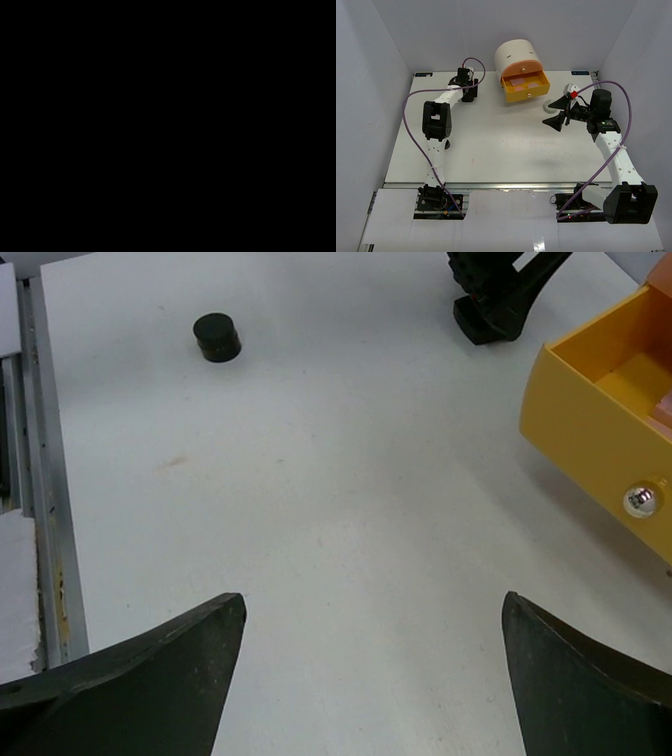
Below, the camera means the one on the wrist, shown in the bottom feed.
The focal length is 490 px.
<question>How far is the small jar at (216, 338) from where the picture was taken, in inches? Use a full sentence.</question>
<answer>The camera sees the small jar at (216, 338) at a depth of 20.9 in.</answer>
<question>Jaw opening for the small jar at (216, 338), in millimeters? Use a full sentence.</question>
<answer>The width across the small jar at (216, 338) works out to 42 mm.</answer>
